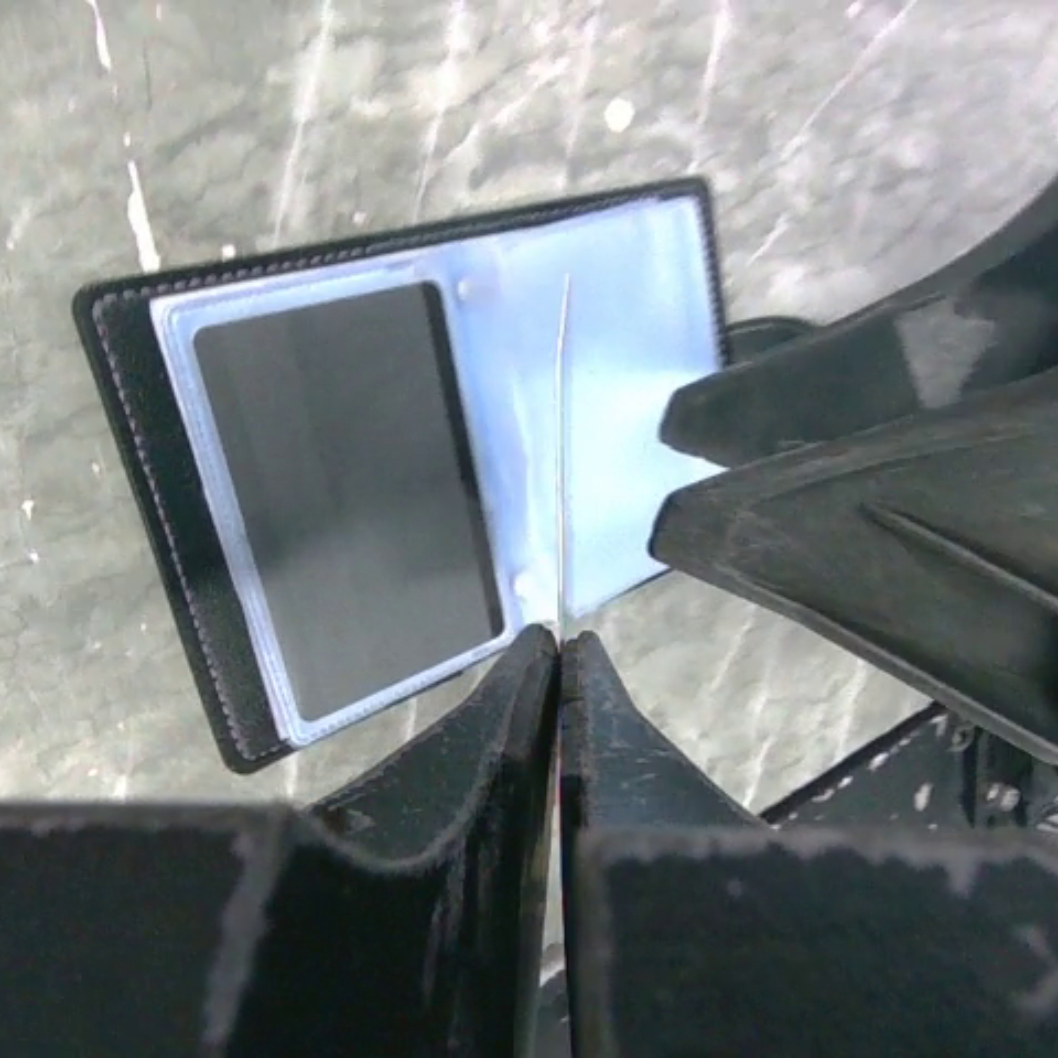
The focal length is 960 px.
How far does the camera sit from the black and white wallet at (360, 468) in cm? Looking through the camera, the black and white wallet at (360, 468) is about 20.4 cm away.
